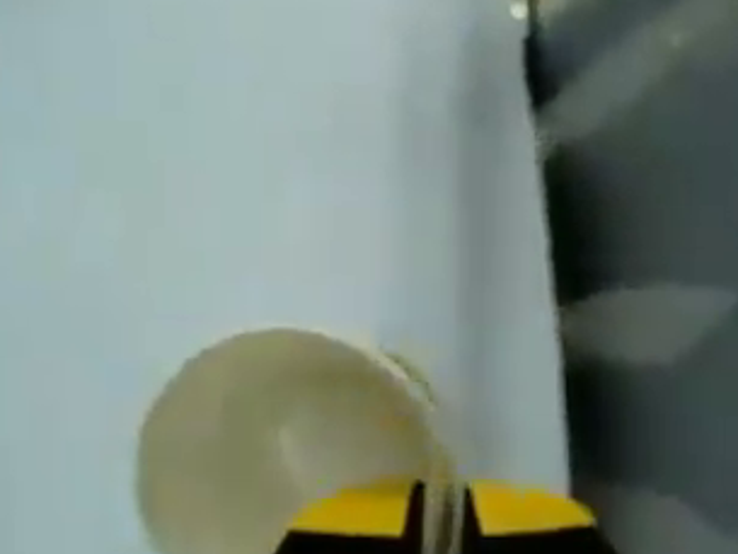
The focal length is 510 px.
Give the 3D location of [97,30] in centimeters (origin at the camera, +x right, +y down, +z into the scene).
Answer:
(-19.2, -16.5, 29.0)

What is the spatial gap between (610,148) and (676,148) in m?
0.042

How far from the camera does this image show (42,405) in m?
0.230

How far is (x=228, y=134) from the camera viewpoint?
269mm

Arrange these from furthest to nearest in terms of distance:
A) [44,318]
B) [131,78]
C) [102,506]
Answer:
[131,78] → [44,318] → [102,506]

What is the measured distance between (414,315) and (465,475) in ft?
0.265

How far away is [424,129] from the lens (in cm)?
27.2

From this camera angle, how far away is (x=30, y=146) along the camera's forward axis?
268mm

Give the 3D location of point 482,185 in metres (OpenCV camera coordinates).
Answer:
(0.060, -0.048, 0.264)

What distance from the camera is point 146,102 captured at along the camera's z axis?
0.901ft

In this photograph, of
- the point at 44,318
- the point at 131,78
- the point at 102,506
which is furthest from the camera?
the point at 131,78

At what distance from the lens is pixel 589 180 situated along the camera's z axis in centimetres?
27.9

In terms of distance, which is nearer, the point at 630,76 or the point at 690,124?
the point at 690,124

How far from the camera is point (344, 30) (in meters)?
0.289

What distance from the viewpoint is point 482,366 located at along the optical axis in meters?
0.241

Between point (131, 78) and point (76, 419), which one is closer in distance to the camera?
point (76, 419)

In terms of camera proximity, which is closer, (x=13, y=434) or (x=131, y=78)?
(x=13, y=434)

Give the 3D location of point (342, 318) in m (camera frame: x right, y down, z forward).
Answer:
(-0.013, 0.020, 0.246)

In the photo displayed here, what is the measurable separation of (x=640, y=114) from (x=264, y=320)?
0.752 feet

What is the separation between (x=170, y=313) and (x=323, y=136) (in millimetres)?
122

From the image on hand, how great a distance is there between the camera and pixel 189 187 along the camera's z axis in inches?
10.28

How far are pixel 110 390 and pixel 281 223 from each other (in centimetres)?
12.4

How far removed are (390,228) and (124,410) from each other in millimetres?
164
